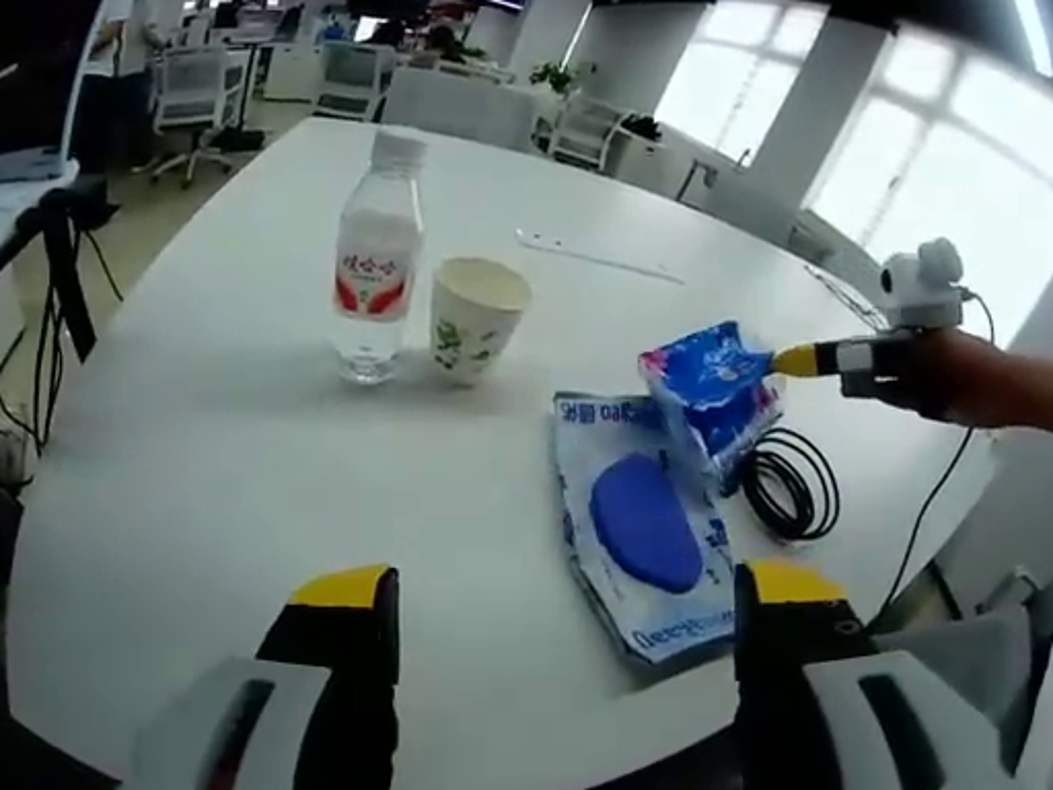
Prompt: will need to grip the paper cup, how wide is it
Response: about 6cm

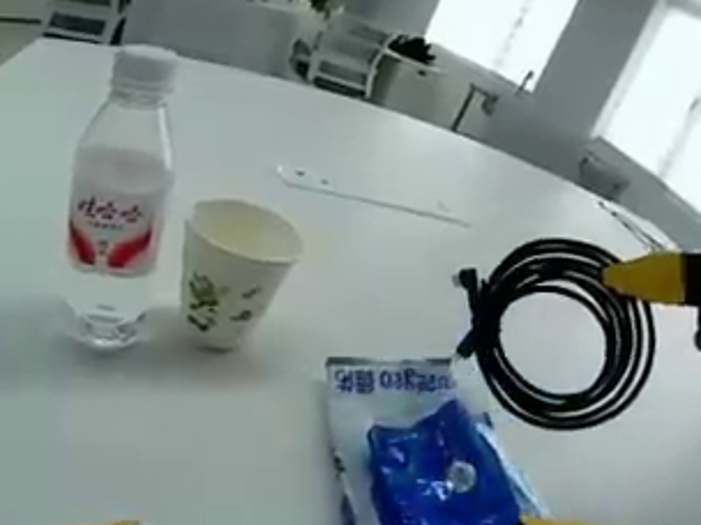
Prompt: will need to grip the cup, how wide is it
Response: about 6cm

